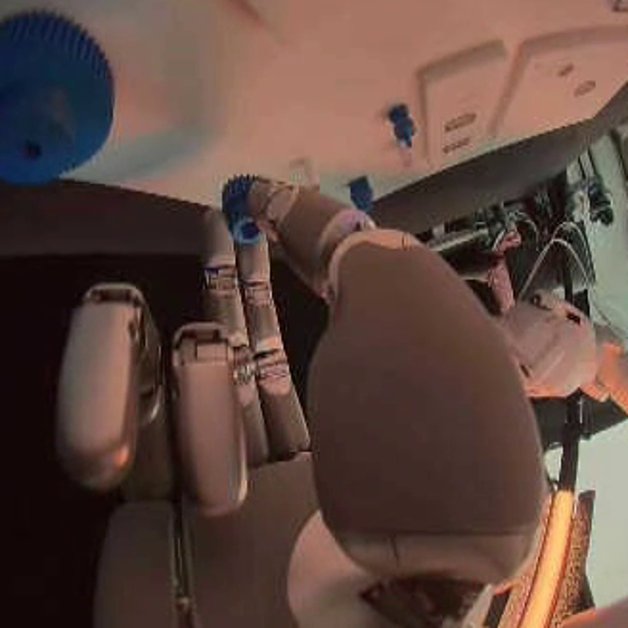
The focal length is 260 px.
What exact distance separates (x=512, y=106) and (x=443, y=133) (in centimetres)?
6.1

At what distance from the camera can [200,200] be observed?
0.173m

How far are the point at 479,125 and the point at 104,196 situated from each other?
0.278 metres

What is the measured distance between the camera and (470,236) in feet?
4.447

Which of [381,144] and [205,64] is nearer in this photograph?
[205,64]

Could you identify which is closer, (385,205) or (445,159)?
(445,159)

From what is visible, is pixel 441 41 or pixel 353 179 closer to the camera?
pixel 441 41

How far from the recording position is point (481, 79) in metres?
0.111

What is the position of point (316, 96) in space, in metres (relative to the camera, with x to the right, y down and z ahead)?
(0.002, -0.091, 0.117)

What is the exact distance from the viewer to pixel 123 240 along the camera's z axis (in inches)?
7.34

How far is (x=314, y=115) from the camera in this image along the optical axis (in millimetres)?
131

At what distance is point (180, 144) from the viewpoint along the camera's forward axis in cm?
11.5

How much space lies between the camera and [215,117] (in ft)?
0.353

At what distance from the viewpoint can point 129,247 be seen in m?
0.203

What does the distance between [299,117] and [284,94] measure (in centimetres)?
2.1

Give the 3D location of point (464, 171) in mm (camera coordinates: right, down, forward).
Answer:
(188, -142, 273)
